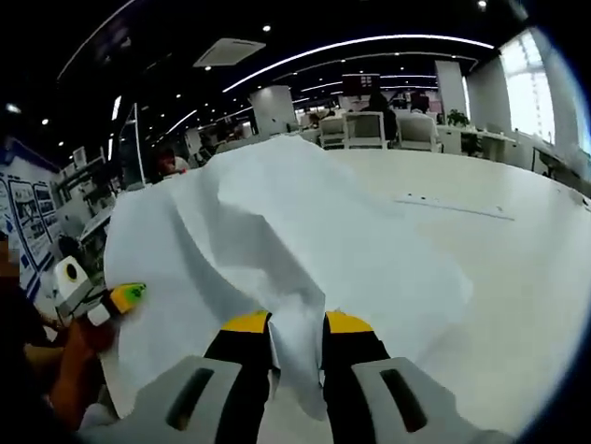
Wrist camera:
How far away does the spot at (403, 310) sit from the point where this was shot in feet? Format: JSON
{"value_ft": 0.6}
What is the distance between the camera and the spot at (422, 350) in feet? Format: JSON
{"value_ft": 0.4}
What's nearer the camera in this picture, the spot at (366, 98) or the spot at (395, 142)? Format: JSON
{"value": "spot at (395, 142)"}
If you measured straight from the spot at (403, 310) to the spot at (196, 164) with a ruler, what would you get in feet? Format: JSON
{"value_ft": 13.2}
